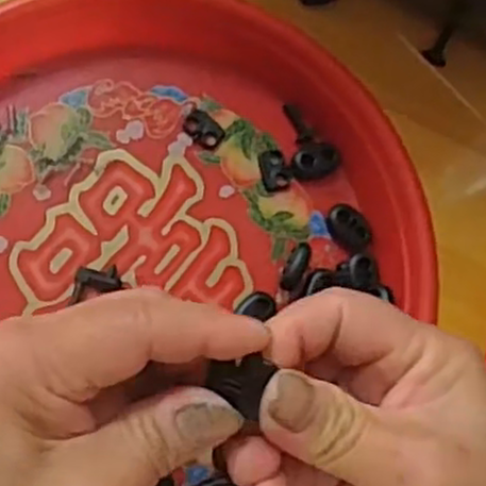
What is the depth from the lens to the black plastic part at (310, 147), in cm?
35.3
